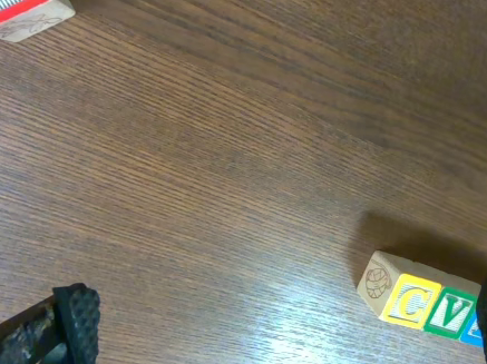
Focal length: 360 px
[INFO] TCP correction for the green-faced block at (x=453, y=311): right by 10.3 cm and down by 9.2 cm
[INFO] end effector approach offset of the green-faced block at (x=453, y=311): 8.3 cm
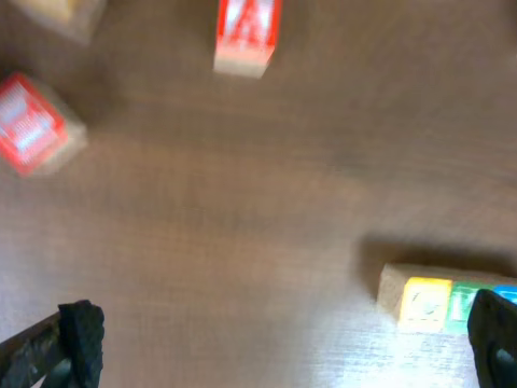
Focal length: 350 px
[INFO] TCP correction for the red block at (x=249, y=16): left by 1.2 cm and up by 7.6 cm
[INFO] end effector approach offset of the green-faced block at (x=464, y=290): 9.5 cm
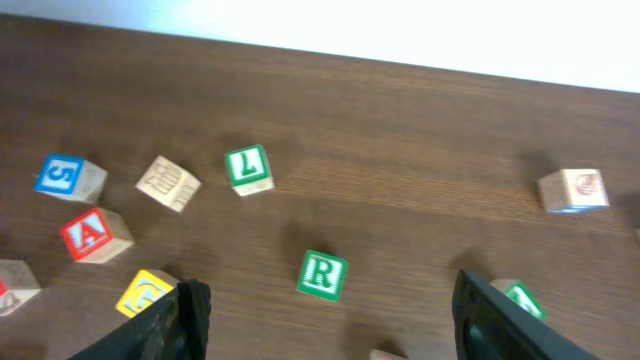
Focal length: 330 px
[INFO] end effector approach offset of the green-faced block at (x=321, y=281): 10.7 cm
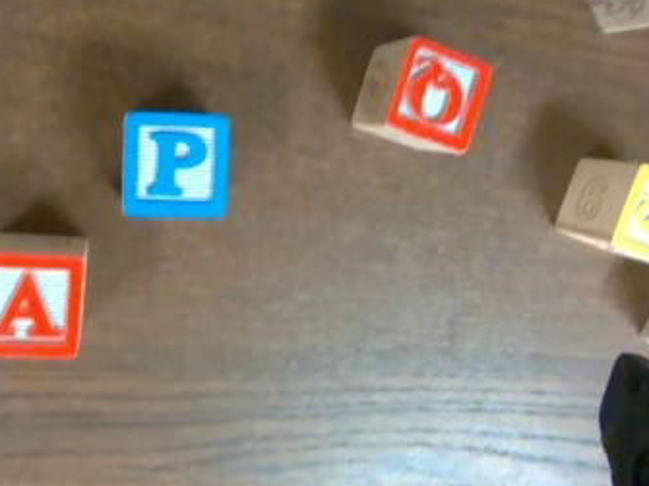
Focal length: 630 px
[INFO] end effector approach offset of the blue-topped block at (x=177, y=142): 10.0 cm
